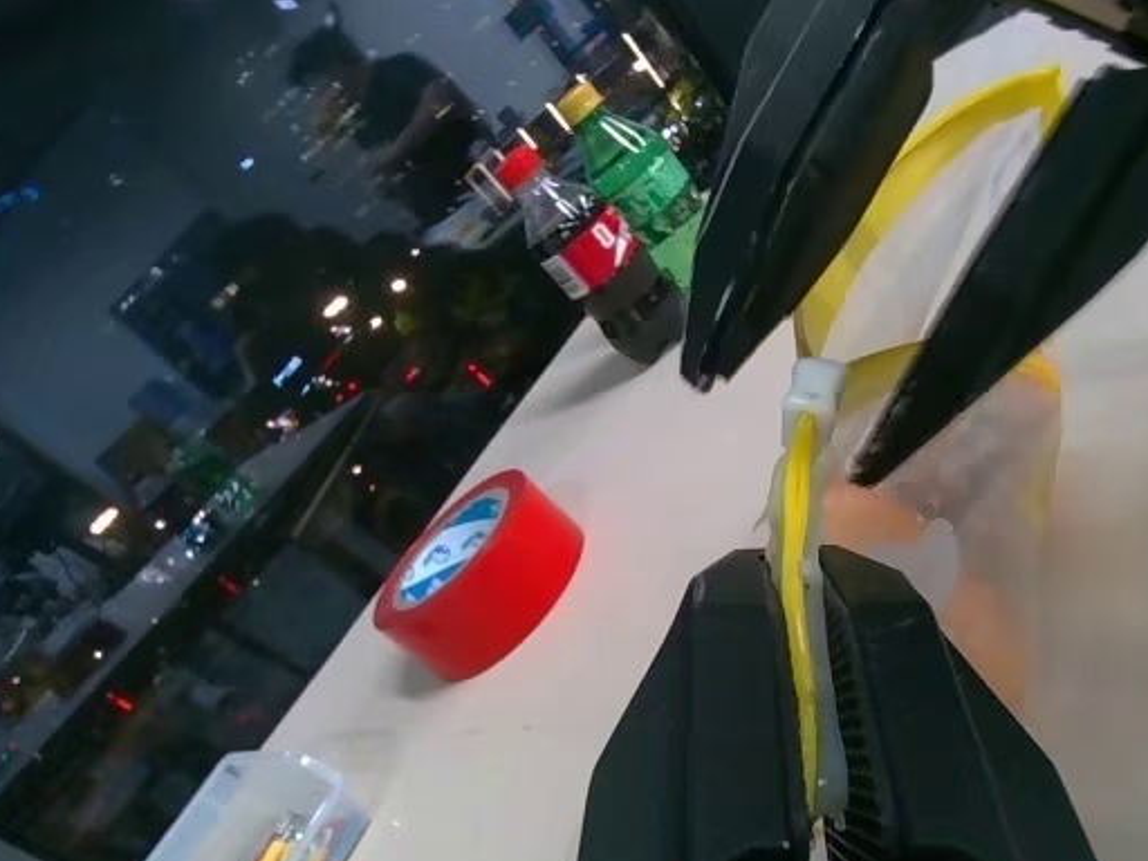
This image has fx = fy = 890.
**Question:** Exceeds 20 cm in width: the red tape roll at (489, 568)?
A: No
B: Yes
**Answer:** A

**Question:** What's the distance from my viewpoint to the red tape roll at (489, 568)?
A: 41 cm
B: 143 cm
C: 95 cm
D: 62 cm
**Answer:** A

